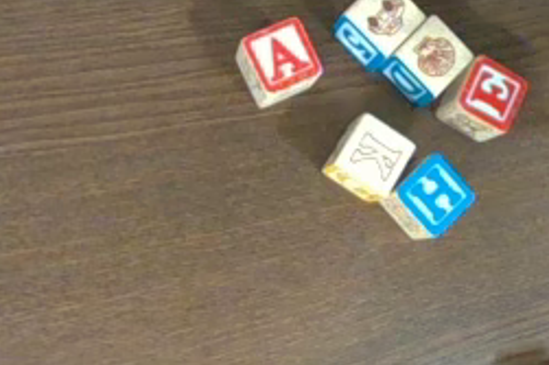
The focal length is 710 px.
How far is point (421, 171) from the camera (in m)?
0.34
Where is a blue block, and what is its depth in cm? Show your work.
Pixel: (436, 193)
Edge pixels: (414, 170), (456, 217)
Size in the image = sqrt((456 - 414)^2 + (217 - 170)^2) = 63 px
Actual size ≈ 3.1 cm
Depth = focal length * actual size / size in the image = 710 * 3.1 / 63 = 34.9 cm
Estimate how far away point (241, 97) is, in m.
0.36
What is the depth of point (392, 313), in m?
0.37
